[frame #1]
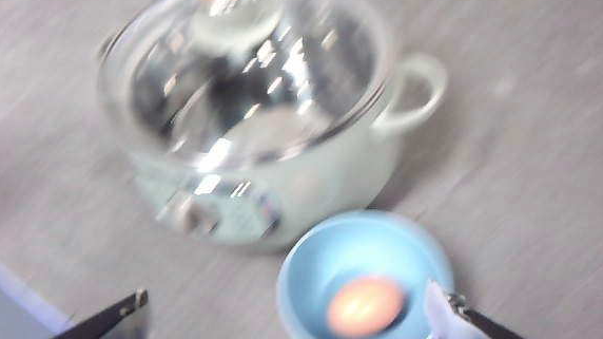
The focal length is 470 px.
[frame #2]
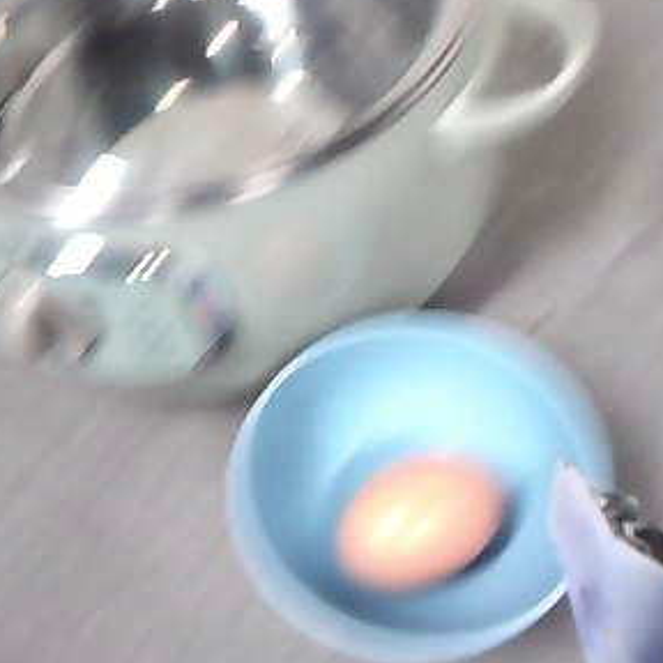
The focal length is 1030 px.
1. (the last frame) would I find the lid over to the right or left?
left
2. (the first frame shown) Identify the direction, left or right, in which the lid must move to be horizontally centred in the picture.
right
